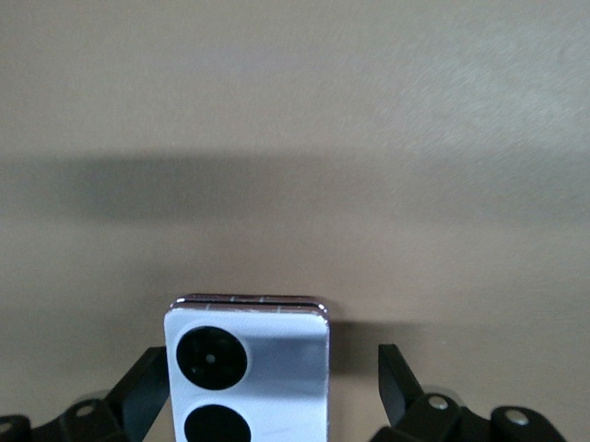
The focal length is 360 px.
Camera distance of the pale lavender phone at (250, 369)?
[A] 228 millimetres
[B] 151 millimetres
Answer: B
Guess how far the spot at pixel (48, 390) is from the lens.
[A] 181 millimetres
[B] 107 millimetres
Answer: A
Please report the distance between the lens and the spot at pixel (351, 401).
[A] 79 millimetres
[B] 170 millimetres
Answer: B
What's the camera's distance to the spot at pixel (540, 145)?
[A] 269 millimetres
[B] 138 millimetres
Answer: B
Camera-to-spot at pixel (351, 19) range?
[A] 58 millimetres
[B] 88 millimetres
[C] 134 millimetres
Answer: C
Say whether the spot at pixel (296, 124) is located less than 200 millimetres from the camera that shot this.
[A] No
[B] Yes
Answer: B
how far away is the spot at pixel (545, 56) from the camera in this shot
[A] 77 millimetres
[B] 132 millimetres
Answer: B
